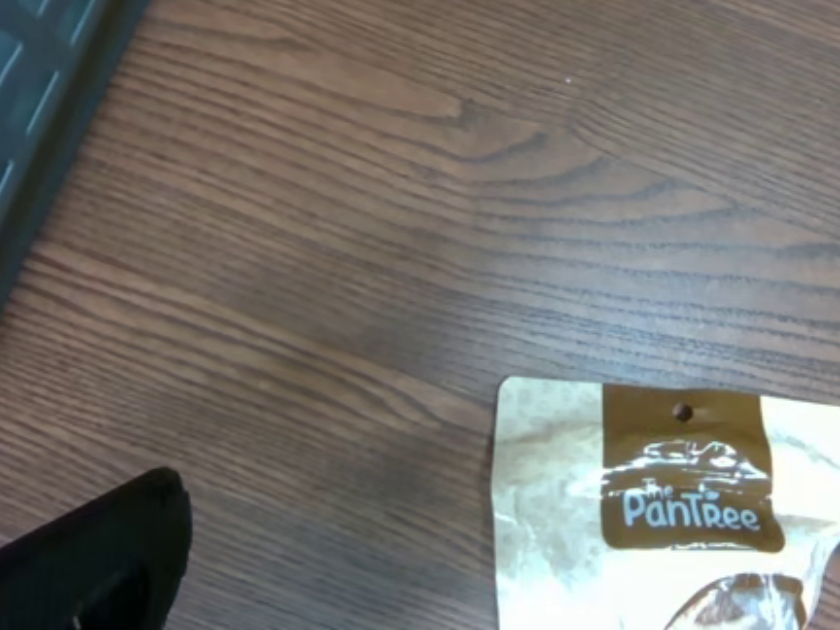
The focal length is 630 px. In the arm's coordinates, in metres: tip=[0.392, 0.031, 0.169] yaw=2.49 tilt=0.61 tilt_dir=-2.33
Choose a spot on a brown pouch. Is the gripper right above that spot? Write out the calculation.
Brown pouch: pixel (675, 492)
Where the gripper would land: (477, 420)
Gap right in the picture ≈ 0.077 m
Gap up in the picture ≈ -0.025 m
Picture right, in the arm's axes = (cos(yaw), sin(yaw)) = (cos(2.49), sin(2.49)) = (-0.795, 0.606)
Picture up, in the arm's axes = (-sin(yaw), cos(yaw)) = (-0.606, -0.795)
Move = gap right * picture right + gap up * picture up = 0.077 * (-0.795, 0.606) + (-0.025) * (-0.606, -0.795) = (-0.046, 0.067) m
Target = tip + move = (0.392, 0.031) + (-0.046, 0.067) = (0.346, 0.098) m
Length of the move = sqrt((-0.046)^2 + 0.067^2) = 0.081 m
Lined up (within 0.02 m)? 0.081 >= 0.02, so no
